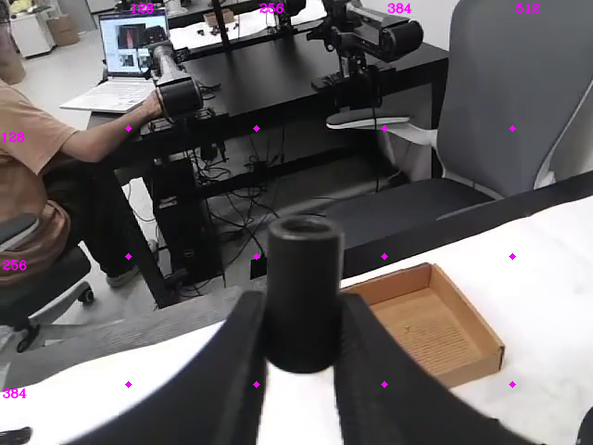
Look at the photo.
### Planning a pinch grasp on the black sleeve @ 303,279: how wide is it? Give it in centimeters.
1.7 cm

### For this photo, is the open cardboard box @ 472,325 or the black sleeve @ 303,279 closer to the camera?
the black sleeve

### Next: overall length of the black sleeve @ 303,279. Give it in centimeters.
3.6 cm

